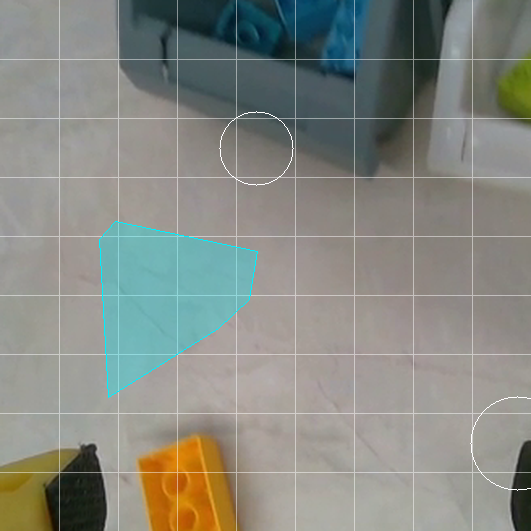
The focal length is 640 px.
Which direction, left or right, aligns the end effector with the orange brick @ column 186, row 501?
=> With respect to the fingers, the orange brick @ column 186, row 501 is located on the left.
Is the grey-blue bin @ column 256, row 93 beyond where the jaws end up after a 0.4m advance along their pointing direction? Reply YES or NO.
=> NO
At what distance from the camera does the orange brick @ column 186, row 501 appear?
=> The range from the camera to the orange brick @ column 186, row 501 is 0.269m.
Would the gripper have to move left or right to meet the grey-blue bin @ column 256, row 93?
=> To bring the tool in line with the grey-blue bin @ column 256, row 93, nudge it left.
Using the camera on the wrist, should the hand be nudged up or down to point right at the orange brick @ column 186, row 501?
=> Per the wrist feed, pointing the jaws at the orange brick @ column 186, row 501 needs a move down.
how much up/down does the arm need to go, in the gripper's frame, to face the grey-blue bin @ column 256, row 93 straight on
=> Aligning the fingers with the grey-blue bin @ column 256, row 93, as seen in the wrist camera, takes a vertical move of 0.002m up.
